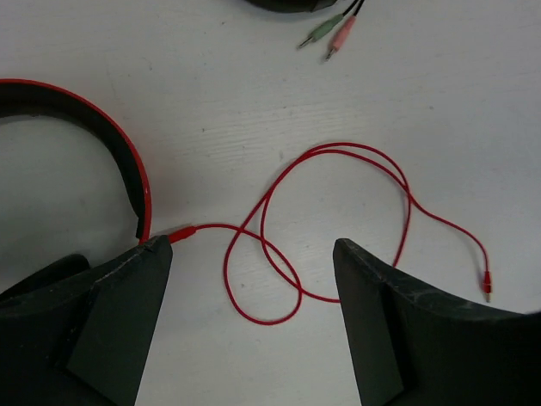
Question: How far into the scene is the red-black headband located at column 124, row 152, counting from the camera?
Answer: Around 9.6 inches.

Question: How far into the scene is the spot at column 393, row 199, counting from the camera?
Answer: Around 12.6 inches.

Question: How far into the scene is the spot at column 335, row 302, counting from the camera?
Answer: Around 12.5 inches.

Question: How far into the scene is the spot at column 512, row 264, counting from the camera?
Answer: Around 13.9 inches.

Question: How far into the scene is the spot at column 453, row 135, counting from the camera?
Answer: Around 12.8 inches.

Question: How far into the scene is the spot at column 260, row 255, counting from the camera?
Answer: Around 11.8 inches.

